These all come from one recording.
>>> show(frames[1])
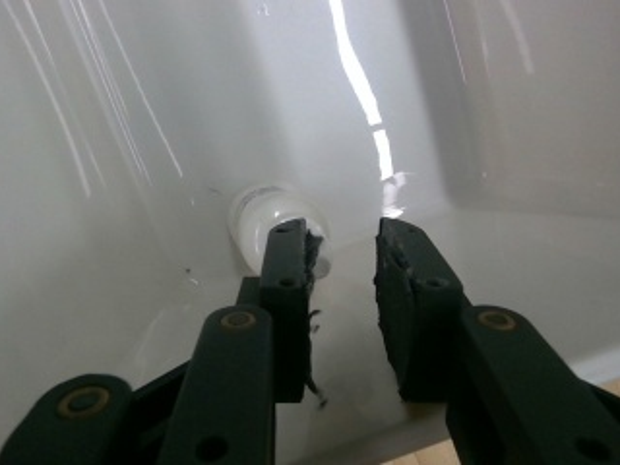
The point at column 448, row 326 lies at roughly 78 mm from the camera.
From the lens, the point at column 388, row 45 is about 186 mm away.
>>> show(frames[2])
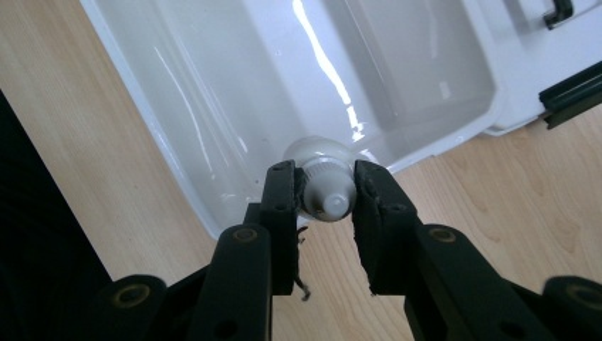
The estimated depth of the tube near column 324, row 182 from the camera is 100 mm.
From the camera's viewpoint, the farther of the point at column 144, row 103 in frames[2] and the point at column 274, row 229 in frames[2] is the point at column 144, row 103 in frames[2].
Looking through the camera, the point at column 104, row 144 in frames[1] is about 182 mm away.
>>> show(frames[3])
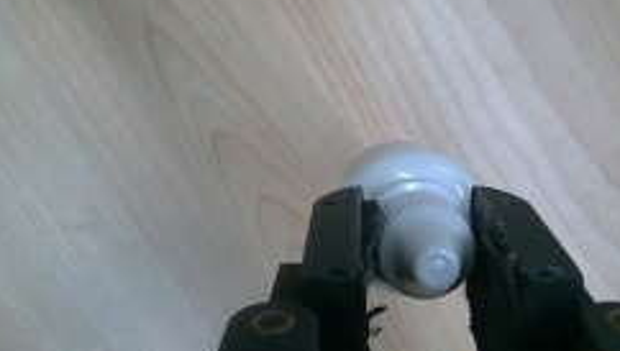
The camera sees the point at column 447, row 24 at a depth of 203 mm.
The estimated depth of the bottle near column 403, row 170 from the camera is 126 mm.
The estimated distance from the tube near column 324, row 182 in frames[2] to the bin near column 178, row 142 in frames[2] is 102 mm.
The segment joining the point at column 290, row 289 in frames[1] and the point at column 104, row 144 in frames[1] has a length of 142 mm.
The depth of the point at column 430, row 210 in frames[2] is 296 mm.
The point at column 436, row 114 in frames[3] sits 206 mm from the camera.
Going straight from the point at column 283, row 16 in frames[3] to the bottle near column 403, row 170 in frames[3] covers 104 mm.
